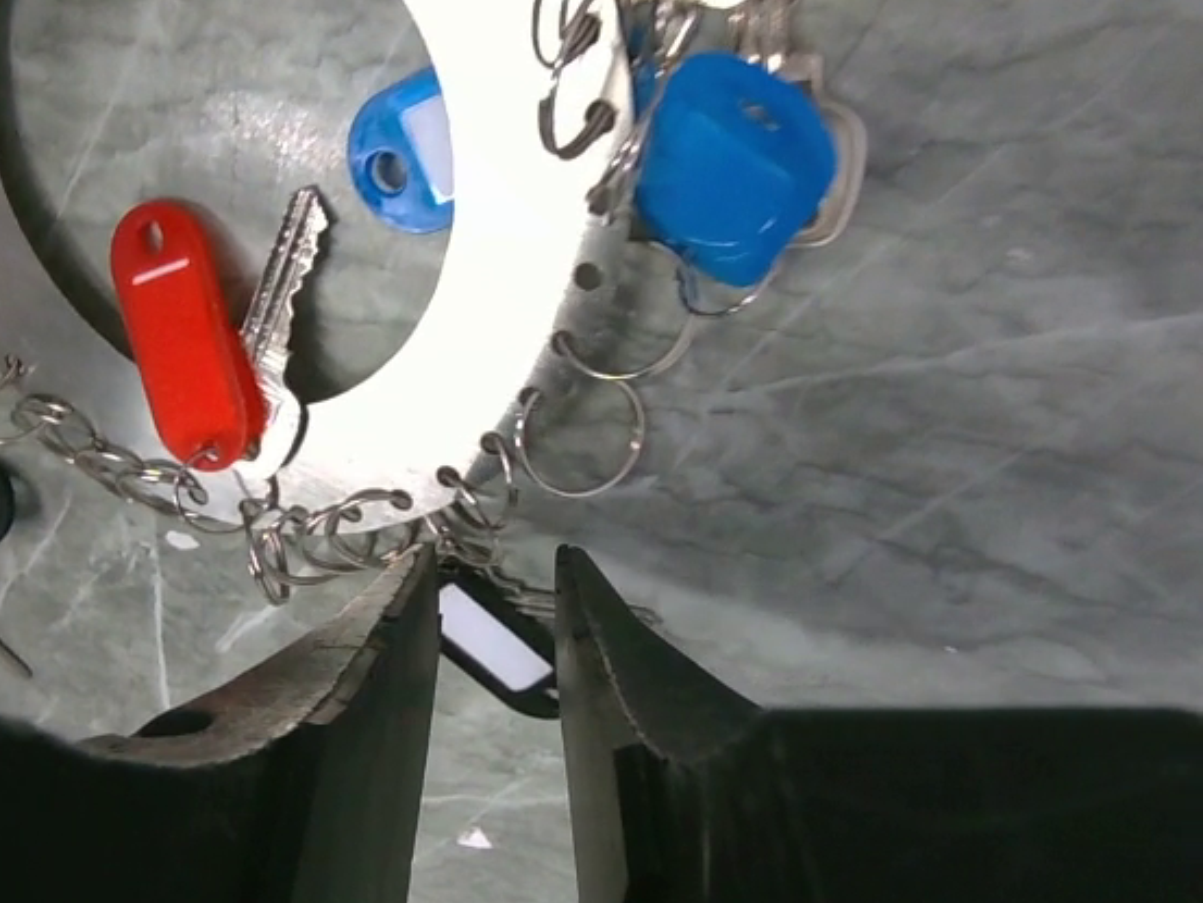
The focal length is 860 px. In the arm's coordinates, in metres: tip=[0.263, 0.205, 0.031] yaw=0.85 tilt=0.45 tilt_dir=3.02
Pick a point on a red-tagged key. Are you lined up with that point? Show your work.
Red-tagged key: at (194, 366)
Spot straight below the gripper: (522, 509)
Offset right in the picture ≈ -0.056 m
Offset up in the picture ≈ 0.029 m
Picture right, in the arm's axes = (cos(yaw), sin(yaw)) = (cos(0.85), sin(0.85)) = (0.660, 0.751)
Picture up, in the arm's axes = (-sin(yaw), cos(yaw)) = (-0.751, 0.660)
Move = offset right * picture right + offset up * picture up = -0.056 * (0.660, 0.751) + 0.029 * (-0.751, 0.660) = (-0.059, -0.023) m
New position = tip + move = (0.263, 0.205) + (-0.059, -0.023) = (0.204, 0.182) m
Length of the move = sqrt((-0.059)^2 + (-0.023)^2) = 0.063 m
Lined up (within 0.02 m)? 0.063 >= 0.02, so no
